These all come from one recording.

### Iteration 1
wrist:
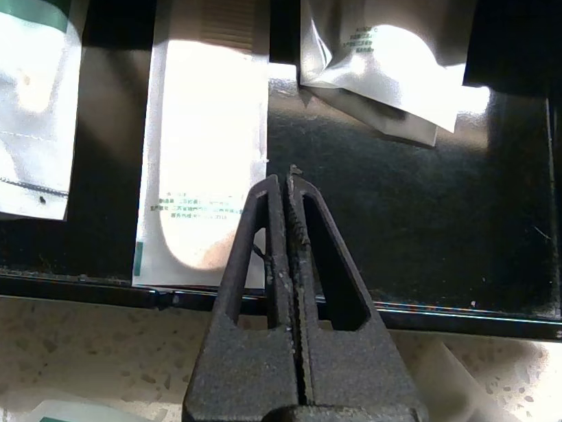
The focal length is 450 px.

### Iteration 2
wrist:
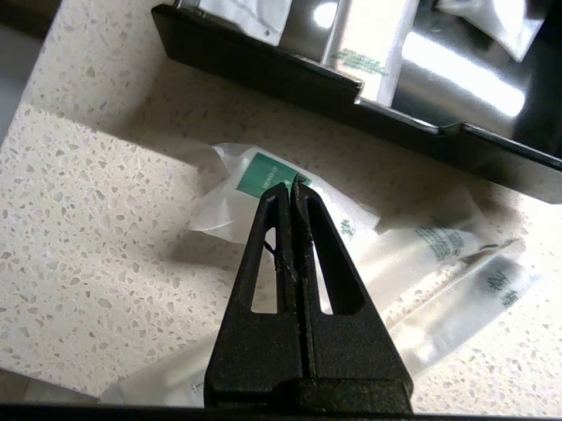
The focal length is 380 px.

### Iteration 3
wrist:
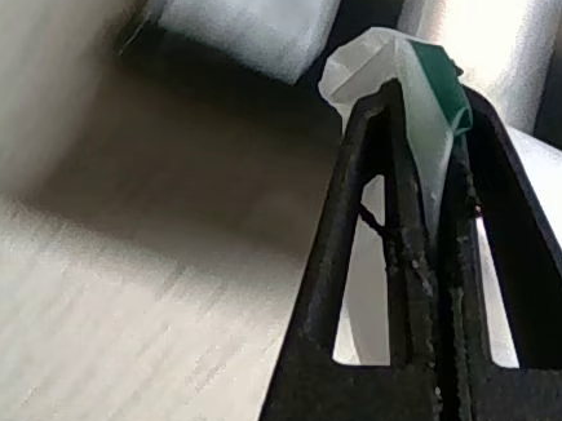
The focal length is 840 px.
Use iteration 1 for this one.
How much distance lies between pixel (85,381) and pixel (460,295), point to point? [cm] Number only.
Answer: 12.1
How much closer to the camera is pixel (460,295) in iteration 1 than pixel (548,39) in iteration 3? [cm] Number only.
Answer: 8.6
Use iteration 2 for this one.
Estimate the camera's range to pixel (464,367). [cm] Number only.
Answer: 20.8
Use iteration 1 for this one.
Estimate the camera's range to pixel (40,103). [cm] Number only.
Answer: 13.0
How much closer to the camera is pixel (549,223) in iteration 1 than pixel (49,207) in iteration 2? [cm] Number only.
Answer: 2.8
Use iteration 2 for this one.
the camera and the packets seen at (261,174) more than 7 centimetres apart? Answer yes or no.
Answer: Yes
